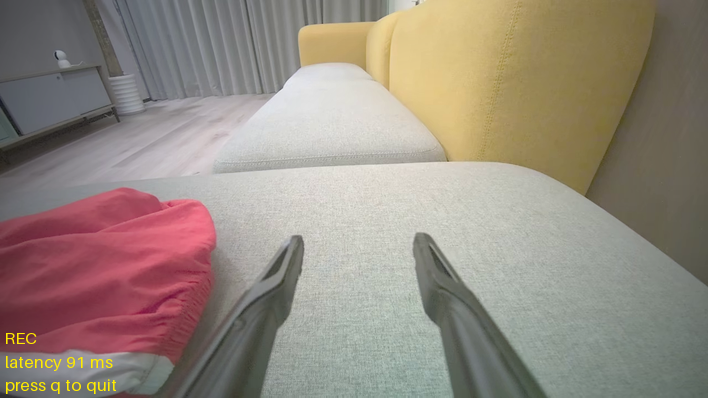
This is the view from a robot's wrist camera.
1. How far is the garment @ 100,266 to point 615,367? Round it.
33 cm.
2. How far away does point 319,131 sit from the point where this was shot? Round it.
65 cm.
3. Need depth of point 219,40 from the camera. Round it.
306 cm.
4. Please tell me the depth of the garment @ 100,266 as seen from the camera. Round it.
17 cm.
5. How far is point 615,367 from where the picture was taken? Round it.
16 cm.
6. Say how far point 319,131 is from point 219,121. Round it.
201 cm.
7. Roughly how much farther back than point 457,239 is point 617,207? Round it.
28 cm.
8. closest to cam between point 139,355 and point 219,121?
Point 139,355.
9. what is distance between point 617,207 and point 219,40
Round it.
386 cm.
